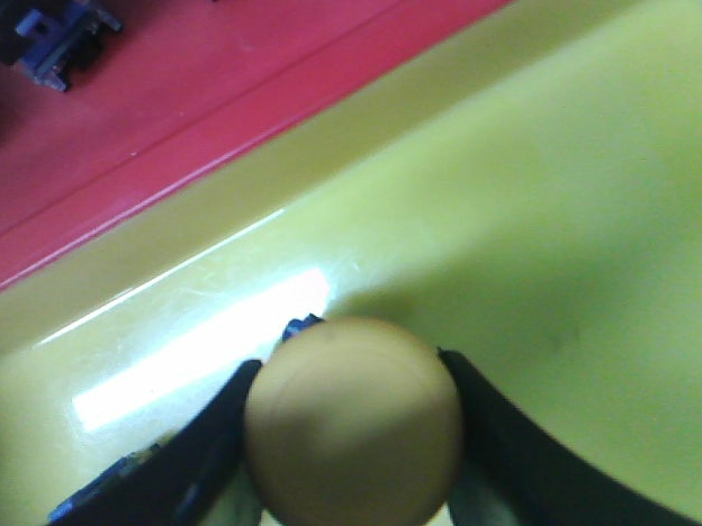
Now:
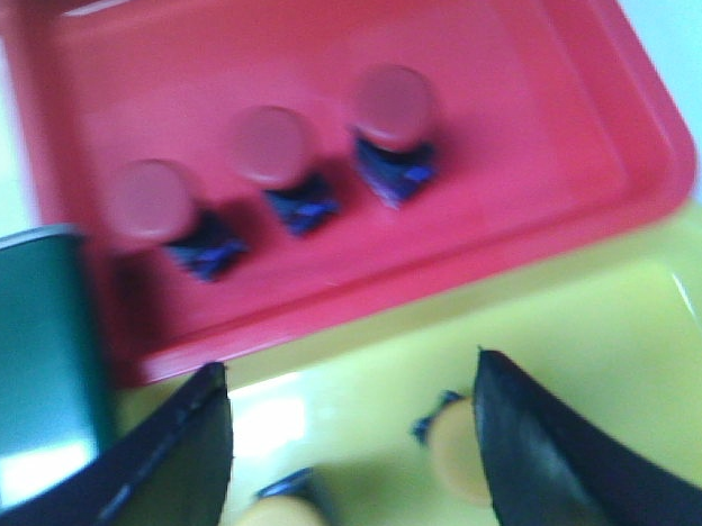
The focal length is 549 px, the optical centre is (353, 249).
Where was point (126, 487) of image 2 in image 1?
on the gripper
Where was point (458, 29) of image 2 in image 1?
out of view
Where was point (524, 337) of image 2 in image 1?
[438, 173]
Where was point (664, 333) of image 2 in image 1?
[664, 114]
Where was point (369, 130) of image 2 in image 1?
out of view
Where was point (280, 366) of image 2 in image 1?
[72, 299]
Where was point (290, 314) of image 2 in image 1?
[32, 218]
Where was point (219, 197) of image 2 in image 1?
out of view
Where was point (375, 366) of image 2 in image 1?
[219, 268]
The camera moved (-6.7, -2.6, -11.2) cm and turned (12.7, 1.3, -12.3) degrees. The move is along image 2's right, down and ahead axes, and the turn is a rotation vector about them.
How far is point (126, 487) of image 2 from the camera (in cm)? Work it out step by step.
Same point in image 1: it moves with the camera, so can't triangulate
Estimated depth: about 7.1 cm
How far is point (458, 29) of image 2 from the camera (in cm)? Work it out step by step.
Same point in image 1: out of view, so can't triangulate
Estimated depth: about 34.4 cm
